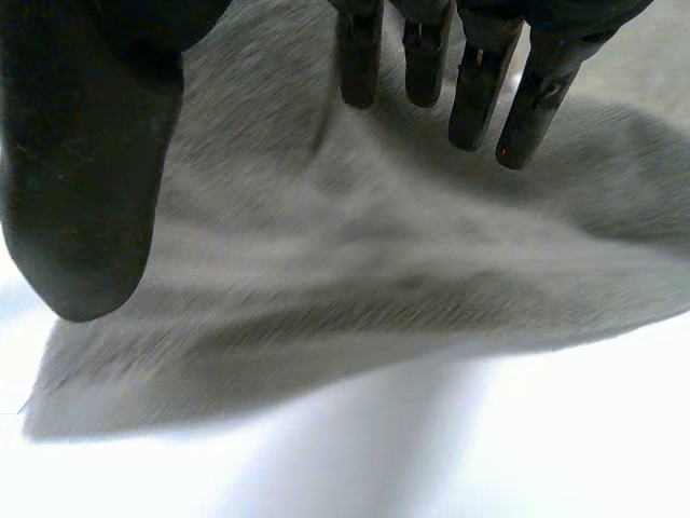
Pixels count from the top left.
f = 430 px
(1) In the actual world, the surface at (659, 90) is how far from the surface at (632, 62)?
Solution: 5.9 centimeters
(2) How far apart are the surface at (638, 71) and the surface at (663, 31) in real space, point to point?
Solution: 5.4 centimeters
(3) Camera-to-surface at (659, 90) range?
Solution: 61.9 centimeters
(4) Is distance camera to the surface at (638, 71) smaller than 200 centimeters? Reply YES or NO.
Solution: YES
(5) How far off is the surface at (632, 62) from whoever took this picture?
Solution: 63.5 centimeters
